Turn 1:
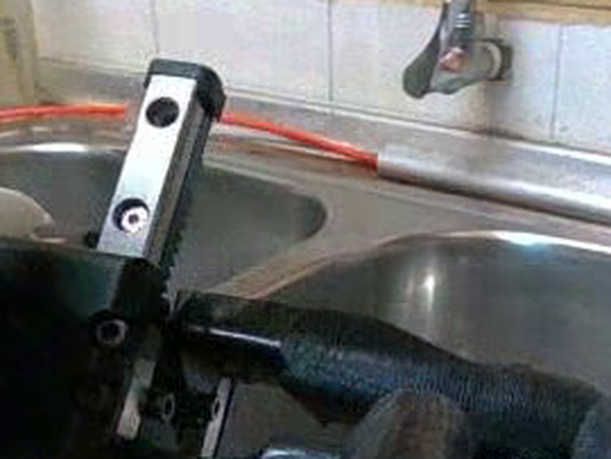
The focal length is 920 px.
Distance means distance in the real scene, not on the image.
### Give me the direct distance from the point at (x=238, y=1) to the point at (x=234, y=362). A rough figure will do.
613 mm

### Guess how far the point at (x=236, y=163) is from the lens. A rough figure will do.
673 mm

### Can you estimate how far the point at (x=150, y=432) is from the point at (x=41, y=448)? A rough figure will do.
22 mm

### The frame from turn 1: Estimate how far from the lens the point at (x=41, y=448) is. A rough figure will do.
154 mm

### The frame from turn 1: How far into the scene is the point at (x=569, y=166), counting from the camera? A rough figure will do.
569 mm

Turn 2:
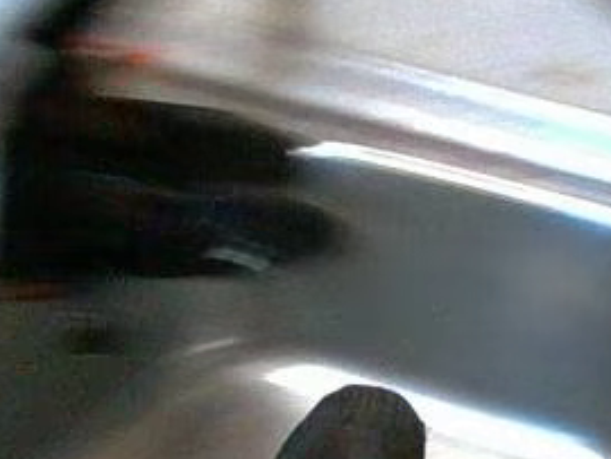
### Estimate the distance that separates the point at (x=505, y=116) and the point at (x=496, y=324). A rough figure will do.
126 mm

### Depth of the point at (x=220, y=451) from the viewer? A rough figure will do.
494 mm

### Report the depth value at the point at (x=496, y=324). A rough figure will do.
484 mm

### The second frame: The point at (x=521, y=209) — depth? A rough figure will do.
466 mm

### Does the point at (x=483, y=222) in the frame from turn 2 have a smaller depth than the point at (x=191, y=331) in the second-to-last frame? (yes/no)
No

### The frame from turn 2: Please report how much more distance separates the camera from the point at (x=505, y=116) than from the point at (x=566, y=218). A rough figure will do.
73 mm

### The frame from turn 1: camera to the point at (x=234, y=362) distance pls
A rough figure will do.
167 mm

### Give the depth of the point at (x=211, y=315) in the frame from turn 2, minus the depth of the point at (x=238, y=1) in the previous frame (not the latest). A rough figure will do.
-226 mm

